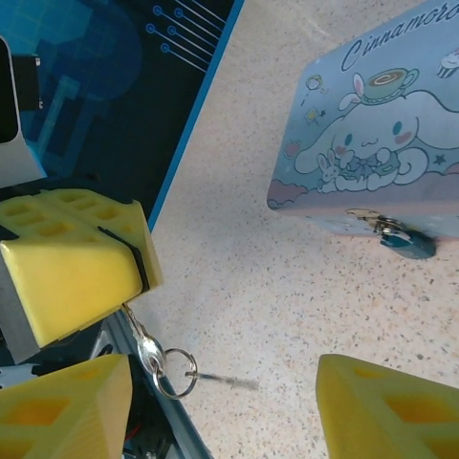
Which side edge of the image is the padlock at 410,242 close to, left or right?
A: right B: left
A

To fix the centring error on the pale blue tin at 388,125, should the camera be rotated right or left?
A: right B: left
A

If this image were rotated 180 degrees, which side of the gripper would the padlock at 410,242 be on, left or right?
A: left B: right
A

